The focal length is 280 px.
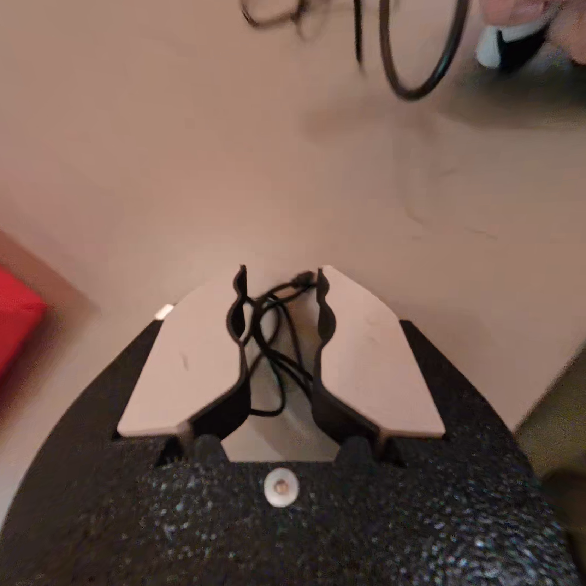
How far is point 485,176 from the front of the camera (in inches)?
7.17

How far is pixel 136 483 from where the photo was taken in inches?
1.91

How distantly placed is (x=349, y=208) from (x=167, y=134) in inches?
5.46

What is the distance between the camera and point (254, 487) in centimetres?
4.9

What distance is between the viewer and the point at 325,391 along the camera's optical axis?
2.78 inches

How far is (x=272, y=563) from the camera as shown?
41 mm

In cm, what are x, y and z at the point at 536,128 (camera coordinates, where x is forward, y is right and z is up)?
(18.1, 15.0, 10.2)

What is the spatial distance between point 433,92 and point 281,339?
188 mm

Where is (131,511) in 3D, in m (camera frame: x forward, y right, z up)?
(0.045, -0.026, -0.035)

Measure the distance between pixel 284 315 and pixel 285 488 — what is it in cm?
13.6

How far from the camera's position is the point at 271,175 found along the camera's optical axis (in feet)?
0.628

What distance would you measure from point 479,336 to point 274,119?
7.60 inches

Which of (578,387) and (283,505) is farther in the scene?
(578,387)

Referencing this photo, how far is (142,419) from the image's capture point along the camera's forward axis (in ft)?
0.204

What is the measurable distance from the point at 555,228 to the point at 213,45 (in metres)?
0.256

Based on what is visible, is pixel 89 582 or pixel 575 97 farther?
pixel 575 97

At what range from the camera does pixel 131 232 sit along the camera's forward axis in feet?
0.641

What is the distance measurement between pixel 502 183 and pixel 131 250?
24.6 cm

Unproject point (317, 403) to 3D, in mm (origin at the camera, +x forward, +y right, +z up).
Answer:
(75, 6, -29)

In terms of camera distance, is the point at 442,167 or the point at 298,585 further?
the point at 442,167

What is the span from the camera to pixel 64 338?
0.636ft
